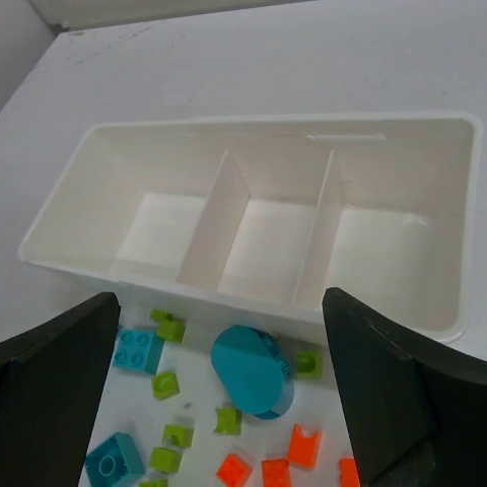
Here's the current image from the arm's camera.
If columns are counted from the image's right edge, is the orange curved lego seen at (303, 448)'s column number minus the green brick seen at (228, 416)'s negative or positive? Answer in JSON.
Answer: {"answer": "negative"}
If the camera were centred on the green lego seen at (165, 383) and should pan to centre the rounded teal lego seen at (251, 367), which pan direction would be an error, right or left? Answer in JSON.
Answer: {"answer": "left"}
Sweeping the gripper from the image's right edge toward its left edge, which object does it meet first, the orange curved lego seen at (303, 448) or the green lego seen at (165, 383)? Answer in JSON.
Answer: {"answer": "the orange curved lego"}
